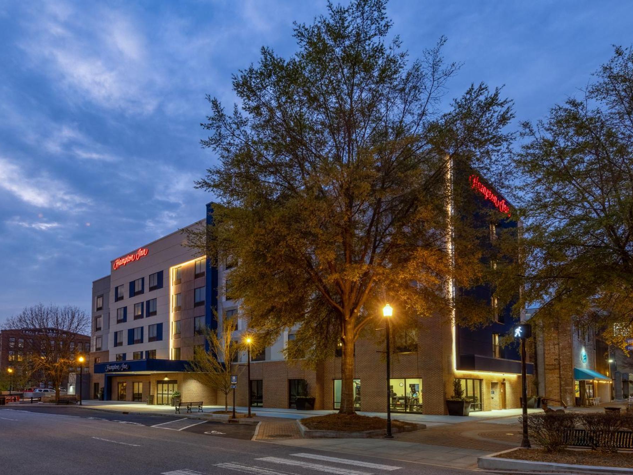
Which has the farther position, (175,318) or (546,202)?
(175,318)

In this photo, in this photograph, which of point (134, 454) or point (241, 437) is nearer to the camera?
point (134, 454)

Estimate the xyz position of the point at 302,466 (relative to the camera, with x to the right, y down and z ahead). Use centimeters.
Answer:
(-34, 555, 1377)

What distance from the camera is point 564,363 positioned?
4737 centimetres

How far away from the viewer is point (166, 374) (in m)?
53.7

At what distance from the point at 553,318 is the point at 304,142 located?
12034 millimetres

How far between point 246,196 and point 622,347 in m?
20.9

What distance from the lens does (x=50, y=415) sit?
3824 centimetres

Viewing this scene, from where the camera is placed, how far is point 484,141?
2254 centimetres

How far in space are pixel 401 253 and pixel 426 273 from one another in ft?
4.51

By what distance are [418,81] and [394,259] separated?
765 centimetres

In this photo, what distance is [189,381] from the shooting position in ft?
172

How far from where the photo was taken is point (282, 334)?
151ft

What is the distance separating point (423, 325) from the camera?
32203 mm

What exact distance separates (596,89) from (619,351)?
208ft

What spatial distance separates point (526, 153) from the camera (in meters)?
20.5

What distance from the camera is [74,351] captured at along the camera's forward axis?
75.3m

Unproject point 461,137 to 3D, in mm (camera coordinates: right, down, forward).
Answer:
(5832, -4017, 22736)

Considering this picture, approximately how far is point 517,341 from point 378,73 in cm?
2795

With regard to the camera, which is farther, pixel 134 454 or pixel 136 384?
pixel 136 384

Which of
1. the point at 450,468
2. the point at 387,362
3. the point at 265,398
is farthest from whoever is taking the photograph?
the point at 265,398

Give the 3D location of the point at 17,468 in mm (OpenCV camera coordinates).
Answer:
(-7064, 5456, 13478)

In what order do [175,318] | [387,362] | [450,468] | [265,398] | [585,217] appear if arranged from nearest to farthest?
[450,468]
[585,217]
[387,362]
[265,398]
[175,318]
